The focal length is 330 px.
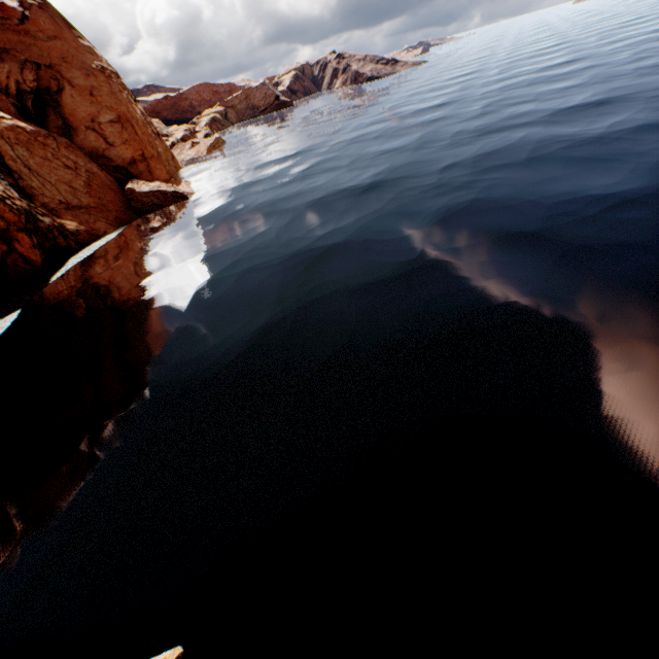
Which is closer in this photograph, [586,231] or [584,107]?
[586,231]

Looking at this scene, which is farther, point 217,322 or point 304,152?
point 304,152

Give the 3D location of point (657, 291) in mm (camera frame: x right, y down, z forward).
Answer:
(9269, -1062, 9312)

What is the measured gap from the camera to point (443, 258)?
526 inches

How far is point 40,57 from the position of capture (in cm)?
3173

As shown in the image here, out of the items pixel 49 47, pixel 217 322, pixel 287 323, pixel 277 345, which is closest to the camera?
pixel 277 345

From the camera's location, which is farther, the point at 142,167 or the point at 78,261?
the point at 142,167

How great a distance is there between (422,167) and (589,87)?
21.7 meters

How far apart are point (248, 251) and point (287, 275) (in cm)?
462

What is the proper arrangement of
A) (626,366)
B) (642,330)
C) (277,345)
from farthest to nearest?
(277,345), (642,330), (626,366)

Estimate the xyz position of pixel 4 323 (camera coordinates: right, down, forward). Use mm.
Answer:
(-18332, -320, 18594)

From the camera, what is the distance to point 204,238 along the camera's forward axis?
22.4 m

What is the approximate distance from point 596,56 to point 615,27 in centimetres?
3639

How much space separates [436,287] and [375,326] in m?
2.89

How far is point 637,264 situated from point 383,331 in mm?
8271

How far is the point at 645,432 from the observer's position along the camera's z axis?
259 inches

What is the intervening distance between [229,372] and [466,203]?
14.4 m

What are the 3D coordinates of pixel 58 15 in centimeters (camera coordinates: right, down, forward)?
(-2792, -3226, 3391)

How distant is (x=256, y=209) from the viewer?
81.0ft

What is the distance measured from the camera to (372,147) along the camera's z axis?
31.8 metres

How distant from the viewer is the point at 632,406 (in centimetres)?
704

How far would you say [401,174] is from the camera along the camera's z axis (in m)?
23.1

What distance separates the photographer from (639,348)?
8.02 metres
